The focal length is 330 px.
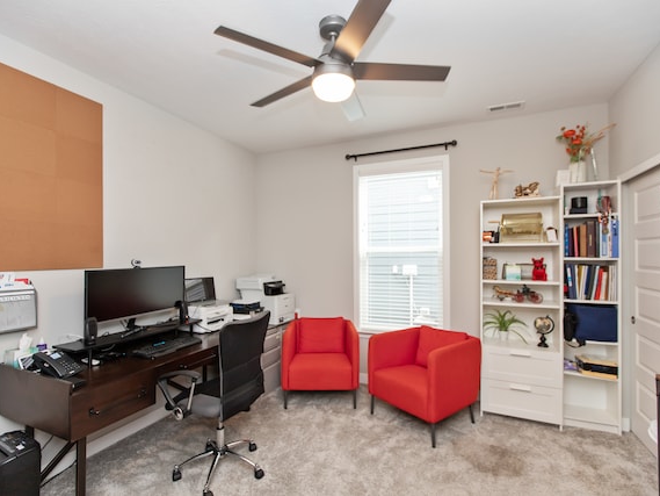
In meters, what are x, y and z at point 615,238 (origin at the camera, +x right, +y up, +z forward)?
(2.30, 0.08, 2.63)

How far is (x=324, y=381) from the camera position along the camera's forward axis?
10.2 feet

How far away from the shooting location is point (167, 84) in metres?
2.57

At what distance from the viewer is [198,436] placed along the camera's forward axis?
2.66 metres

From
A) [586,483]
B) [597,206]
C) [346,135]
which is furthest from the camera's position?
[346,135]

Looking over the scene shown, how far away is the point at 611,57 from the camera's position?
2230 mm

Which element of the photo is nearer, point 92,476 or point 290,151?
point 92,476

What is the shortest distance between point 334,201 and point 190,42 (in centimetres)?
221

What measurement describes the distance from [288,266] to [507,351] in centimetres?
255

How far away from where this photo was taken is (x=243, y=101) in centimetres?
287

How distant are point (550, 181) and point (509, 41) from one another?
1.54 meters

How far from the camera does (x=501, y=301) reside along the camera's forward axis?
3.08 meters

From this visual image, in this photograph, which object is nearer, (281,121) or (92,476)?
(92,476)

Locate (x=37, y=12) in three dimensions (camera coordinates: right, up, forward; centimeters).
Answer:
(-161, 130, 181)

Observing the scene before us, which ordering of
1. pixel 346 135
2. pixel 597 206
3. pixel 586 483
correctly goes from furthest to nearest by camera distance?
1. pixel 346 135
2. pixel 597 206
3. pixel 586 483

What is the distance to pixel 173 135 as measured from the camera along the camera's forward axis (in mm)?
3107

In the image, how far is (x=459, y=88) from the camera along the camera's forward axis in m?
2.66

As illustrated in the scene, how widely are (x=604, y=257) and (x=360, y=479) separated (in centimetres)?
255

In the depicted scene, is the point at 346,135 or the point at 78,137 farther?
the point at 346,135

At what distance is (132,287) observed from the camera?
2.43m

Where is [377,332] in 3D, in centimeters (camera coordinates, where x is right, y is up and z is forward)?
(53, -95, 368)

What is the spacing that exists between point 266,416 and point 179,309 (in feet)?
4.04

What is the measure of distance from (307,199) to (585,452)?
136 inches
